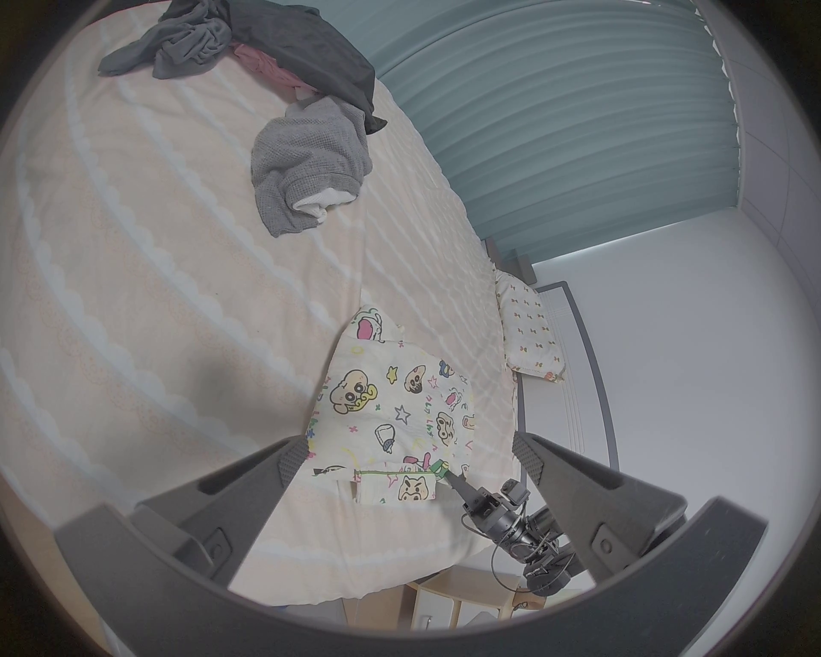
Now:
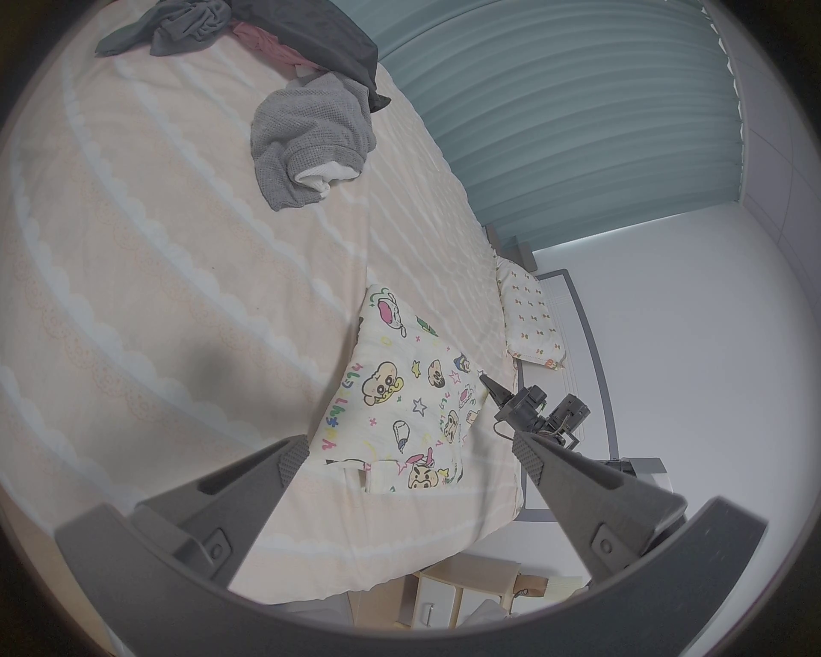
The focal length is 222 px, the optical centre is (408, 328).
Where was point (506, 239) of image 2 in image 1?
[505, 252]
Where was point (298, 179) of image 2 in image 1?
[295, 207]
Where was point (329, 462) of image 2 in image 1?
[317, 472]
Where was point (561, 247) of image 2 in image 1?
[561, 259]
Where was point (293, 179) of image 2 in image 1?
[291, 207]
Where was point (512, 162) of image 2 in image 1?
[510, 176]
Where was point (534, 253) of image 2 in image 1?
[533, 266]
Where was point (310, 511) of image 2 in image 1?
[304, 518]
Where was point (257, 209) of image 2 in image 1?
[257, 236]
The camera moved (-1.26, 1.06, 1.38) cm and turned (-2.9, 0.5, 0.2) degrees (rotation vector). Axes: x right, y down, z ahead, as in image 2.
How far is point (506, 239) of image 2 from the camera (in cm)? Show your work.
Same point in image 1: (505, 252)
Lens distortion: too large to triangulate
Depth ≈ 166.7 cm
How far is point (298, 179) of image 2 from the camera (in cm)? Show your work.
Same point in image 1: (295, 207)
Lens distortion: too large to triangulate
Depth ≈ 18.5 cm
